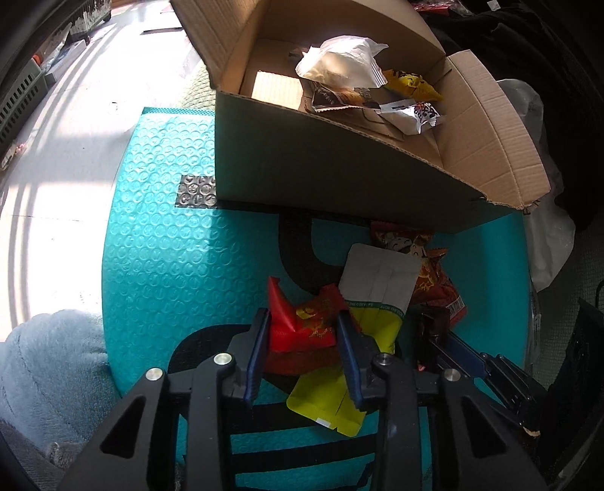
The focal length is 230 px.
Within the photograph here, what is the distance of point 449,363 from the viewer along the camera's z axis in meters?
0.12

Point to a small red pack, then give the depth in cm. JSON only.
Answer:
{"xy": [306, 325], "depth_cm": 10.6}

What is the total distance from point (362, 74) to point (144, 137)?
0.18 metres

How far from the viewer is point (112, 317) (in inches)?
4.11

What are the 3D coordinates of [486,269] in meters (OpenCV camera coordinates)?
(0.227, 0.017, 0.217)

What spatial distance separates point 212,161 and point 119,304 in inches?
4.42

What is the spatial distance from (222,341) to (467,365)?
0.18 m

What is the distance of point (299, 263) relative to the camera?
0.15 meters

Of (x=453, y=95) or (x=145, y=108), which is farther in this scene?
(x=453, y=95)

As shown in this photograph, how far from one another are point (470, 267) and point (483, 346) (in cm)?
10.3

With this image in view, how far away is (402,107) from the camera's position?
0.662ft

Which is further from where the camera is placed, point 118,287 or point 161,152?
point 161,152

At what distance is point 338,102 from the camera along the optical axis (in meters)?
0.16

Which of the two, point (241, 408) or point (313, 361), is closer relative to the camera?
point (241, 408)

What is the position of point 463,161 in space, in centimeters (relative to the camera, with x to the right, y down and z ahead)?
(17.4, -10.1, 19.0)

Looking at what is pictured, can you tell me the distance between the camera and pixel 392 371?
69mm

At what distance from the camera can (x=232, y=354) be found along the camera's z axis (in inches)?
3.15

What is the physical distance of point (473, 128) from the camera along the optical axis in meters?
0.17

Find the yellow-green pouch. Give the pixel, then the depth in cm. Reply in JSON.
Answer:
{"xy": [374, 325], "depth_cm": 13.3}
